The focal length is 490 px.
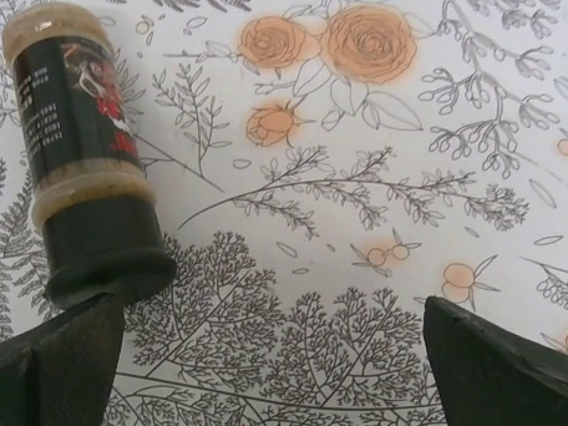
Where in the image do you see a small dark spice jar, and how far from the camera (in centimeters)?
(79, 168), 15.4 centimeters

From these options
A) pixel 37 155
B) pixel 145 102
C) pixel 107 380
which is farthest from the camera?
pixel 145 102

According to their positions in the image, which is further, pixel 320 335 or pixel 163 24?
pixel 163 24

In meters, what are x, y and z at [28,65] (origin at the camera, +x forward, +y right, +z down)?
(0.171, -0.090, -0.052)

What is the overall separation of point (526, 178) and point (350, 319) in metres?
0.09

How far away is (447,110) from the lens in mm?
202

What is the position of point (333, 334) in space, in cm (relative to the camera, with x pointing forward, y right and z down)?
(17.2, 1.7, 4.3)

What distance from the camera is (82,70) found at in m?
0.17

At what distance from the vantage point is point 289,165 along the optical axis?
19.4 centimetres

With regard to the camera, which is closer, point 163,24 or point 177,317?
point 177,317

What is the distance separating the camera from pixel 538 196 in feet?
0.62

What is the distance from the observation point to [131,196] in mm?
160

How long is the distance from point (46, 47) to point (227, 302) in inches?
4.36

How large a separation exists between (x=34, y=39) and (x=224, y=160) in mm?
80

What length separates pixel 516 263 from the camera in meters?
0.18

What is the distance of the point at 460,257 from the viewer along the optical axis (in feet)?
0.60

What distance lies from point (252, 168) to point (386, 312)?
2.94 inches

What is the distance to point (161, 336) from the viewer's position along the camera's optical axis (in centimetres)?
17.1
